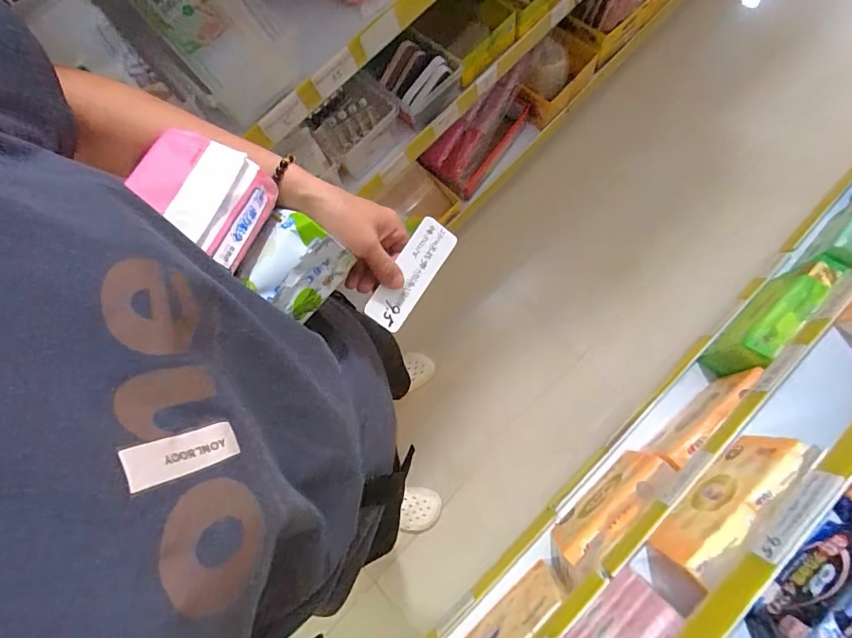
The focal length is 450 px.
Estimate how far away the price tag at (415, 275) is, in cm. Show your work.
Endpoints: (443, 226), (378, 324)
Physical size ≈ 11.1 cm
Size in the image = √((443 - 378)² + (324 - 226)²) = 118 px
Distance from the camera = focal length × physical size / size in the image = 450 × 11.1 / 118 = 42.3 cm
